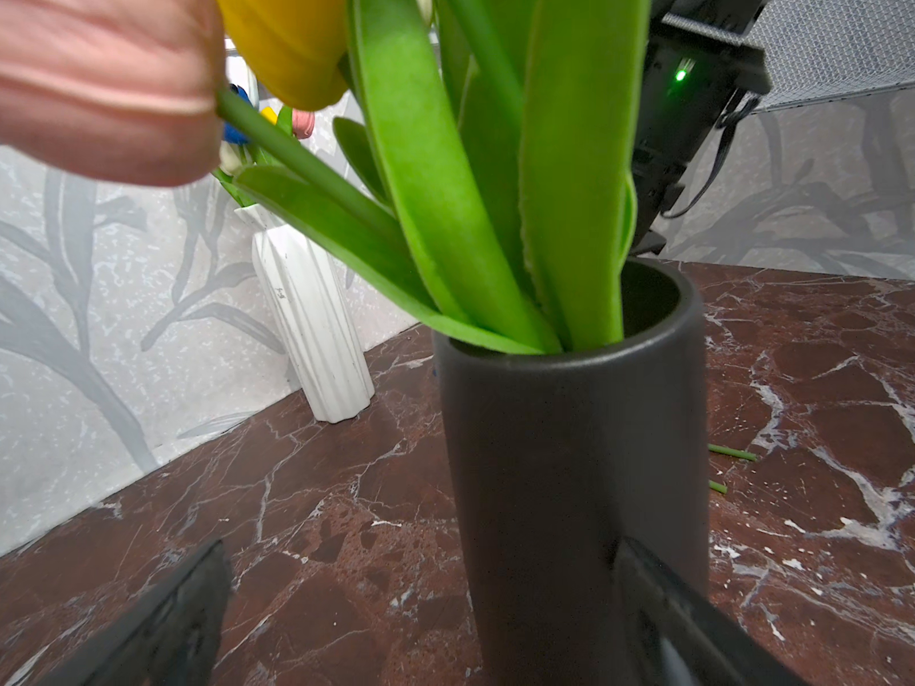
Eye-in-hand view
[INFO] the pink tulip at [87, 82] side-to-side offset from the fingertips (cm): left 4
[INFO] the black vase left-right relation to gripper: right
[INFO] Cam-frame gripper up/down to face the pink tulip at [87, 82]: up
